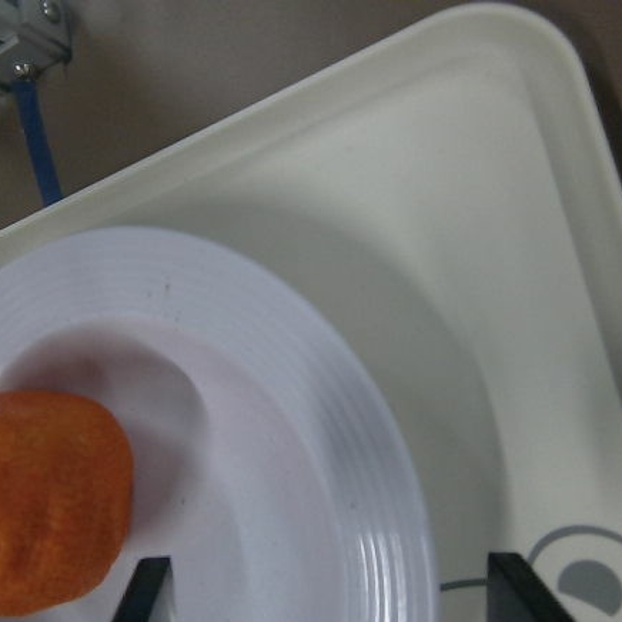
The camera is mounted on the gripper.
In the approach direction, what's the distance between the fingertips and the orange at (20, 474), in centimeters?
4.9 centimeters.

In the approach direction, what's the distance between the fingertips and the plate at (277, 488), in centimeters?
6.9 centimeters.

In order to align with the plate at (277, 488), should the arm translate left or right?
Left.

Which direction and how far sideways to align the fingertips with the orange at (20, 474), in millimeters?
Left: 93 millimeters.

